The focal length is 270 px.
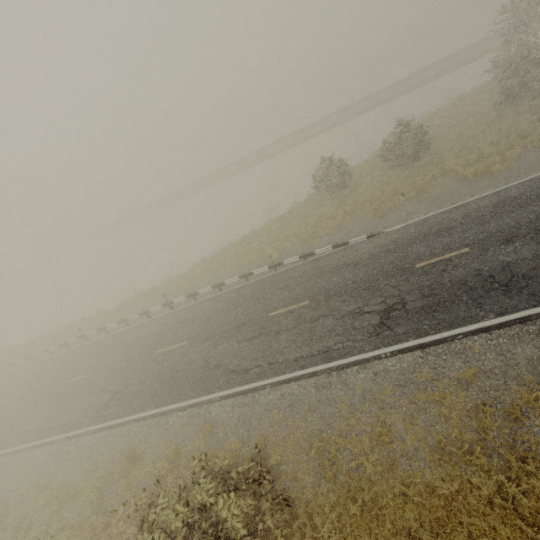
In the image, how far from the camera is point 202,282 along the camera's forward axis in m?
20.5

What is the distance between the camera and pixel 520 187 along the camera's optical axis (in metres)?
13.3

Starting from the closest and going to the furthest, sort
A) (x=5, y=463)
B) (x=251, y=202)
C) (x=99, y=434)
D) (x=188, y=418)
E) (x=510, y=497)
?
(x=510, y=497) → (x=188, y=418) → (x=99, y=434) → (x=5, y=463) → (x=251, y=202)

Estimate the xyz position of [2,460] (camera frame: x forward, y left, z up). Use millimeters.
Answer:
(15211, 15092, -10719)

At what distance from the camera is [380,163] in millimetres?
22031

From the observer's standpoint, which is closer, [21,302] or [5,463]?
[5,463]

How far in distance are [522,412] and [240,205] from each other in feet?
92.5

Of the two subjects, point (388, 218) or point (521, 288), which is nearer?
point (521, 288)

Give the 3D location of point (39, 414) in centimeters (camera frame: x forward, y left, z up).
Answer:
(1652, 1412, -885)

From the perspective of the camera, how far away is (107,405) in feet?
47.6

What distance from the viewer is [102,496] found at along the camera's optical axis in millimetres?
10883

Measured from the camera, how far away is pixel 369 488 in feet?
25.2

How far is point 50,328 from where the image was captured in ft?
93.4

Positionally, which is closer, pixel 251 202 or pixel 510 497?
pixel 510 497

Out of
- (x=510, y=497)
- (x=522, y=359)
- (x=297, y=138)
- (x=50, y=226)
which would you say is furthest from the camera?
(x=50, y=226)

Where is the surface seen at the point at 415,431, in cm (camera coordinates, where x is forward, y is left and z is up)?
(809, -436, -484)

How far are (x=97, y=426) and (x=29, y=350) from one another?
662 inches

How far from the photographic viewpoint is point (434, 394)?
8.57 meters
